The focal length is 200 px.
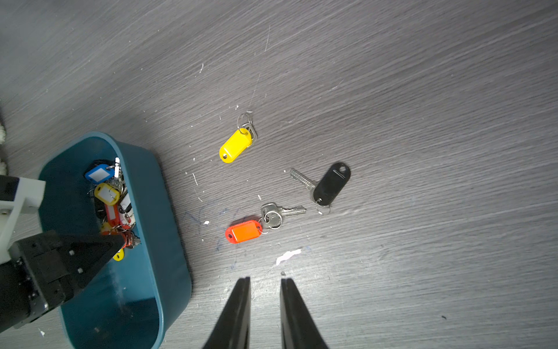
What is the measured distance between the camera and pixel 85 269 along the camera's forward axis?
216mm

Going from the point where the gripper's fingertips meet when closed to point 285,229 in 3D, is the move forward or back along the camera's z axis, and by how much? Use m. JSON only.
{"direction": "forward", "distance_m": 0.137}

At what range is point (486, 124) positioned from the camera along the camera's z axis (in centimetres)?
17.5

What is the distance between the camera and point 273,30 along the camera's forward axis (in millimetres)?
232

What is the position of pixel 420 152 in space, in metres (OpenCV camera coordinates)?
(0.145, -0.021, 0.190)

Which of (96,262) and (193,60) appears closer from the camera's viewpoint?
(96,262)

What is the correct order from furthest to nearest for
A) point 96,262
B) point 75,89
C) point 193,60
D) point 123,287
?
point 75,89 → point 123,287 → point 193,60 → point 96,262

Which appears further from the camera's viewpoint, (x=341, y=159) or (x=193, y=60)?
(x=193, y=60)

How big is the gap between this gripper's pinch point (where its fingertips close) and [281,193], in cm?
14.1

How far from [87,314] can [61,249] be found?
0.127 m

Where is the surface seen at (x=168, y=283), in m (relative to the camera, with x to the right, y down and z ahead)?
(-0.118, 0.115, 0.223)

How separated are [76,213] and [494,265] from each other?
1.612 feet

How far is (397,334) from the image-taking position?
0.655 ft

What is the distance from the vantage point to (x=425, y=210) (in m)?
0.190

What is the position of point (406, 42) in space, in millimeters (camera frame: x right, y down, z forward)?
(133, -122, 192)

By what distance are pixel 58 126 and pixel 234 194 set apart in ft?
1.251

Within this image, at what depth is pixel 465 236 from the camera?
18.1cm

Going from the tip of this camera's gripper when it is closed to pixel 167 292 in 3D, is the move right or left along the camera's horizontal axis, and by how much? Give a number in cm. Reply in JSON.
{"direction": "left", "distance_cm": 11.7}

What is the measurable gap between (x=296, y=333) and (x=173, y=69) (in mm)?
319

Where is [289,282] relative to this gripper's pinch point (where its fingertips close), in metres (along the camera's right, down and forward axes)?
(0.008, -0.003, -0.002)

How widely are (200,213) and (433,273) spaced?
269 millimetres

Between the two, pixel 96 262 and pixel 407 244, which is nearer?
pixel 407 244

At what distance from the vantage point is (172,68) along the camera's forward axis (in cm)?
27.7

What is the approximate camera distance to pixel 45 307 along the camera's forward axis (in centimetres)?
17.8

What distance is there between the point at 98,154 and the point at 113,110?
0.084m

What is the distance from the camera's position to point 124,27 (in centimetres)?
30.4

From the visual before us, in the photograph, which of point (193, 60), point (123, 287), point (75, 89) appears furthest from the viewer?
point (75, 89)
